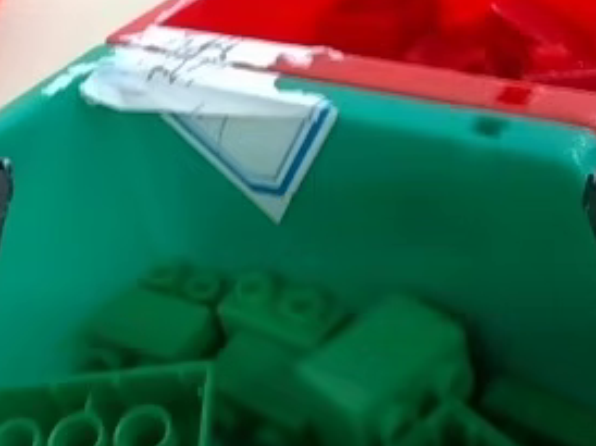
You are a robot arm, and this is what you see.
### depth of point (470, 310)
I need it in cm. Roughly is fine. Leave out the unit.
20

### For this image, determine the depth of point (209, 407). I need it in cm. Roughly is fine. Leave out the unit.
20

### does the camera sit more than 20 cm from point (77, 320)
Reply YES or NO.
YES.

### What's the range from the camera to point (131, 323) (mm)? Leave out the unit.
231

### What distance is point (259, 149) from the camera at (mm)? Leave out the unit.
213

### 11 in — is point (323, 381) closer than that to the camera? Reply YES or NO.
YES.

